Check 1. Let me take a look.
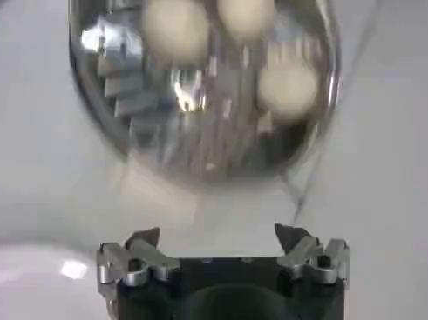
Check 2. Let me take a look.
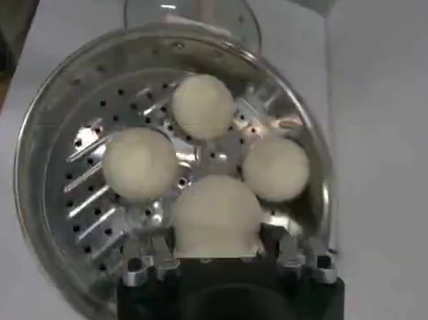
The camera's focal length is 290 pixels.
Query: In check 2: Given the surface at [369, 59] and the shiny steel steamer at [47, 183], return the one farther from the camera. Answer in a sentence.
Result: Of the surface at [369, 59] and the shiny steel steamer at [47, 183], the more remote from the camera is the surface at [369, 59].
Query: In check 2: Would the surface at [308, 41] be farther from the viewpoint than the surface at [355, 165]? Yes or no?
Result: yes
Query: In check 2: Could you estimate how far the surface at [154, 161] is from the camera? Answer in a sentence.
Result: The distance between the camera and the surface at [154, 161] comes out to 279 mm.
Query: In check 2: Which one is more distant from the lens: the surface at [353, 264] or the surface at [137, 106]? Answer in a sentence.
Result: Given the surface at [353, 264] and the surface at [137, 106], the farther one from the lens is the surface at [353, 264].
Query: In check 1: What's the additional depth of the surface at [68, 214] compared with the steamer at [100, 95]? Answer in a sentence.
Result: The range offset of the surface at [68, 214] beyond the steamer at [100, 95] is 123 mm.
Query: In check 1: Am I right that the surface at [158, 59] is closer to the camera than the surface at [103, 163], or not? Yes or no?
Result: yes
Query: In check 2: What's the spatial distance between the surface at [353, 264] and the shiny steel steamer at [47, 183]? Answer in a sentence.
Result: The distance from the surface at [353, 264] to the shiny steel steamer at [47, 183] is 482 mm.
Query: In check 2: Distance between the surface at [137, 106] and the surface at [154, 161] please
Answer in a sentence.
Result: distance from the surface at [137, 106] to the surface at [154, 161] is roughly 87 mm
